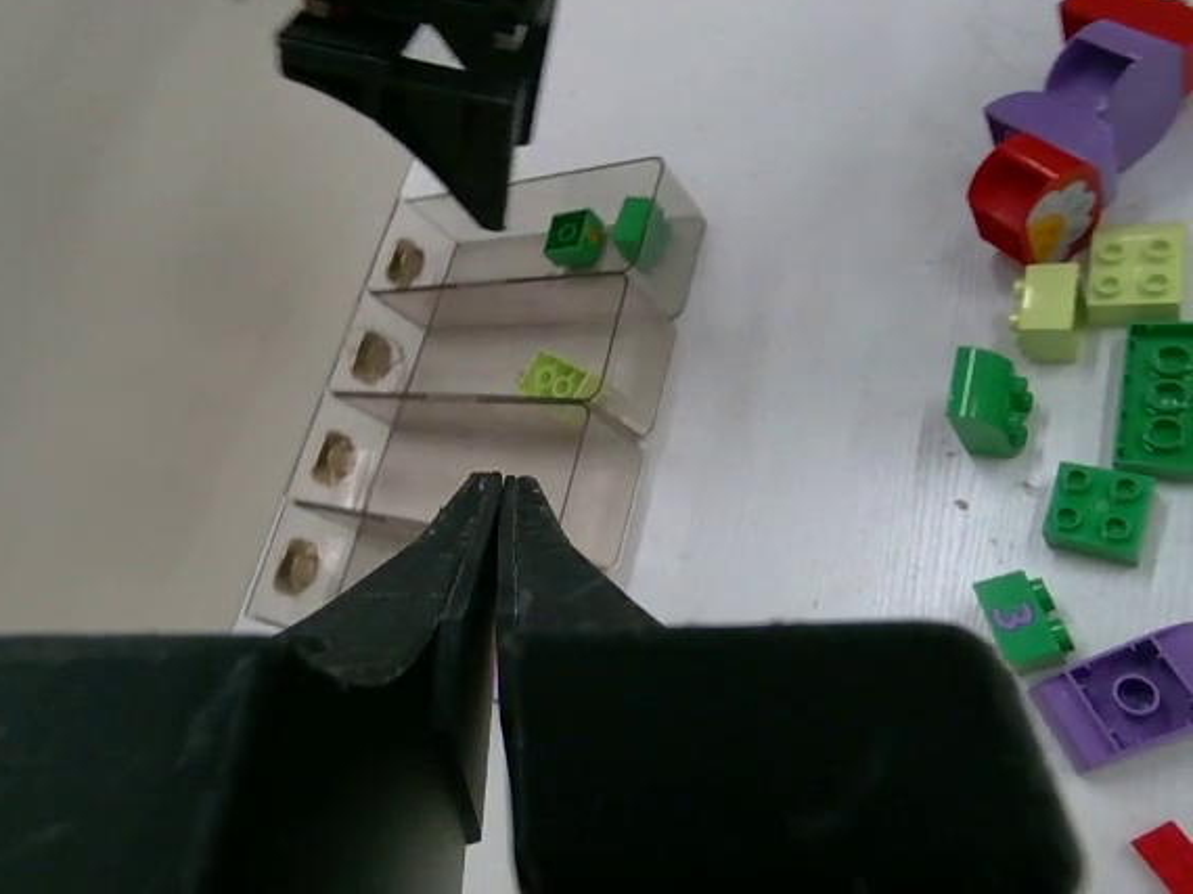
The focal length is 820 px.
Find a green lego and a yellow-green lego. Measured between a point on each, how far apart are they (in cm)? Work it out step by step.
Green lego: pixel (991, 403), depth ~ 33.8 cm
Yellow-green lego: pixel (1135, 281), depth ~ 34.2 cm
Difference in the image plane ~ 8.2 cm
Depth difference = 34.2 - 33.8 = 0.4 cm
Total distance = sqrt(difference in the image plane**2 + depth difference**2) = sqrt(8.2**2 + 0.4**2) = 8.2 cm
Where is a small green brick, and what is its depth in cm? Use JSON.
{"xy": [576, 235], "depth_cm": 54.6}
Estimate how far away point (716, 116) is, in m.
0.545
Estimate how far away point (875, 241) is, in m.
0.438
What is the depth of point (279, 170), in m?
0.639
